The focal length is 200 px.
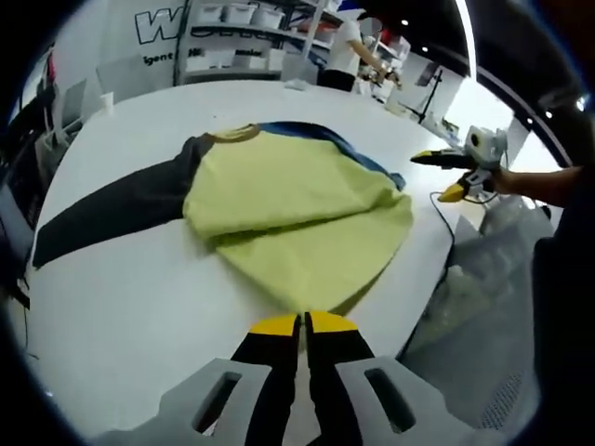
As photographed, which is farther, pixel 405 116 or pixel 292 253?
pixel 405 116

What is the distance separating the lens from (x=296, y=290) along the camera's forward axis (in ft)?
0.612

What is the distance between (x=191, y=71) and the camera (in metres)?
1.280

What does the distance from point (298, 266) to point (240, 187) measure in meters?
0.140

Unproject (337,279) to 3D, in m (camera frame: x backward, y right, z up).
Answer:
(-0.208, 0.040, -0.062)

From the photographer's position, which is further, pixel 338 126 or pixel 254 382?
pixel 338 126

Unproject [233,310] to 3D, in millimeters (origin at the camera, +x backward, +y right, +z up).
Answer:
(-161, -61, -80)

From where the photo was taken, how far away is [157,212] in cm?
20.0

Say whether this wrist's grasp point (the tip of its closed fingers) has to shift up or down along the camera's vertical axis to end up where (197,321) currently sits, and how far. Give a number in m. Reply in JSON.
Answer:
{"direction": "down", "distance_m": 0.038}

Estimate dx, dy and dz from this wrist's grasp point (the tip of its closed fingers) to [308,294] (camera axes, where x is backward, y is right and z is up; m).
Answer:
(-0.062, 0.010, -0.020)

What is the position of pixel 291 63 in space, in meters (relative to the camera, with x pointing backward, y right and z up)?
(-1.825, -0.117, 1.936)

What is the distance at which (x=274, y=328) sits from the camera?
88 mm

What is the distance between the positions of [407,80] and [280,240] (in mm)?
5304

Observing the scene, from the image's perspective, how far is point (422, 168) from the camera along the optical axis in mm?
558

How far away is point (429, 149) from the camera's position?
0.851 metres

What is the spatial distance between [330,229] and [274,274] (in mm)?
101

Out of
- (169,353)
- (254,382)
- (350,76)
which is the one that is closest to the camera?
(254,382)

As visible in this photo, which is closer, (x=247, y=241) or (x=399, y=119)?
(x=247, y=241)

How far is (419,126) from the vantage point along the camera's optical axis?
1422 mm

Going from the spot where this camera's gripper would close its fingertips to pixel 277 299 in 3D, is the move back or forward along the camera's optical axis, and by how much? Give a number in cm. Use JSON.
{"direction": "forward", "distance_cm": 5.5}

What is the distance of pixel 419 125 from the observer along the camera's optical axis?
1464mm

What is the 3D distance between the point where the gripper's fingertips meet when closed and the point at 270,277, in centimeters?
7.2

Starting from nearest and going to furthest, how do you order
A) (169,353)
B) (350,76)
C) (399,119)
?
(169,353)
(399,119)
(350,76)

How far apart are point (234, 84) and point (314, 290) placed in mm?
1007

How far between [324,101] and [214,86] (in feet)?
1.731

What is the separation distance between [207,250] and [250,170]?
155 mm

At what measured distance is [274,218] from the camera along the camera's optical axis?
0.243 m
